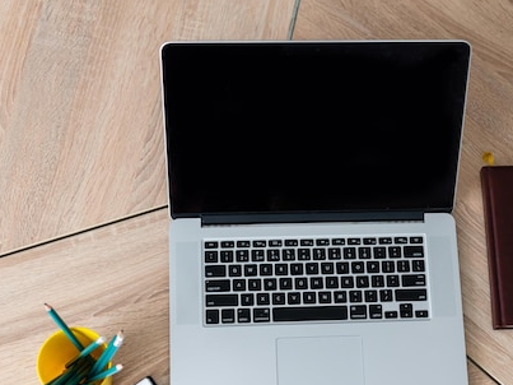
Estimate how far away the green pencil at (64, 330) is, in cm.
100.5
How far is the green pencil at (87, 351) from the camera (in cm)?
99.7
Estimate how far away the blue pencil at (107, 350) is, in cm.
100.6
